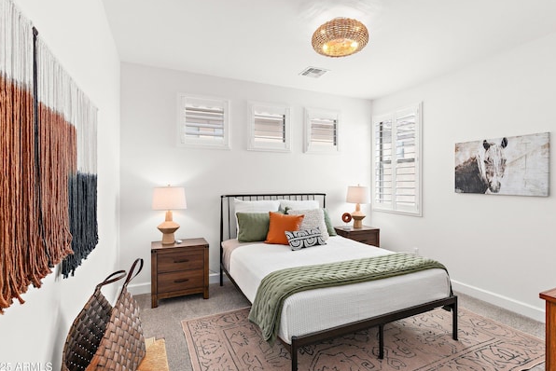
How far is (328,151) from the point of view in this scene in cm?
485

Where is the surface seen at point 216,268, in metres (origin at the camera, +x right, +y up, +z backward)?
(-0.84, -1.14, -4.08)

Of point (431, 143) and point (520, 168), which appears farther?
point (431, 143)

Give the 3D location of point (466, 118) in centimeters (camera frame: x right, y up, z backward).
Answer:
(234, 83, -362)

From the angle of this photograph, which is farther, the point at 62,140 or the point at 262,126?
the point at 262,126

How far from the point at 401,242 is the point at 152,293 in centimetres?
355

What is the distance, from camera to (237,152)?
4210mm

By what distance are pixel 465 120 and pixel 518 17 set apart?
129 cm

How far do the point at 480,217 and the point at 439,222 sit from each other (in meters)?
0.56

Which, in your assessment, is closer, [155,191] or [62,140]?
[62,140]

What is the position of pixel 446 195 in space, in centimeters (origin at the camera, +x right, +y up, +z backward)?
(224, -13, -388)

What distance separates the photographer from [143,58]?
3.55 m

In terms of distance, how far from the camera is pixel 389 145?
4.84m

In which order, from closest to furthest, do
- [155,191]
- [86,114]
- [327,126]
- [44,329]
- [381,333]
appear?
[44,329]
[86,114]
[381,333]
[155,191]
[327,126]

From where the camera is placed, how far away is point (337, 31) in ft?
8.14

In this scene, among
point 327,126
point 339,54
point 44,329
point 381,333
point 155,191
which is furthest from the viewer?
point 327,126

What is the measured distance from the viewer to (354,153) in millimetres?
5066

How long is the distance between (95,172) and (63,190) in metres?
0.84

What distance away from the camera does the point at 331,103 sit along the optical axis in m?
4.88

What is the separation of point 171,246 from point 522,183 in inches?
152

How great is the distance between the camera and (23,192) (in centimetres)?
91

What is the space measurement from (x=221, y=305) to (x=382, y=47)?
3340 millimetres

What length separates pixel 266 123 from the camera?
4405mm
